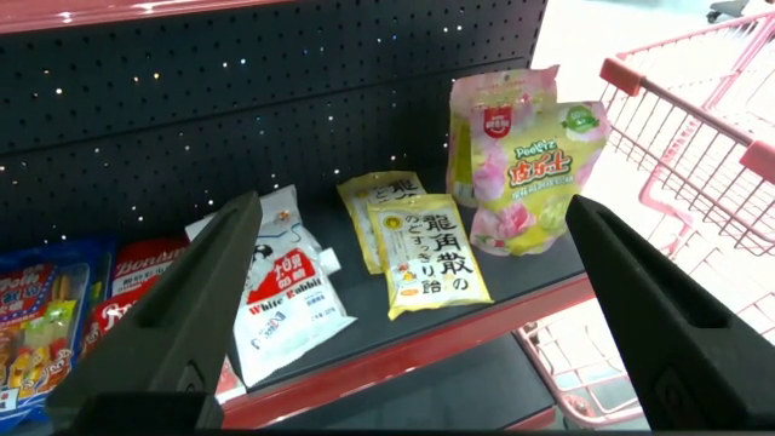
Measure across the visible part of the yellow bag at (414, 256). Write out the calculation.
Real size ≈ 12.2 cm
Edges: (382, 262), (469, 246)
Size in pixels = √((469 - 382)² + (262 - 246)²) = 88 px
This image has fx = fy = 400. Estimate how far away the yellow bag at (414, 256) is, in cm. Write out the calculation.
Distance = focal length × real size / size in pixels = 400 × 12.2 / 88 = 55.5 cm
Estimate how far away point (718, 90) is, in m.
0.713
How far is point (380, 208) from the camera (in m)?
0.583
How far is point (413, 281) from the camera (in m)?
0.498
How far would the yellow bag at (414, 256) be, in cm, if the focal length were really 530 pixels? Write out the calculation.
Distance = focal length × real size / size in pixels = 530 × 12.2 / 88 = 73.5 cm
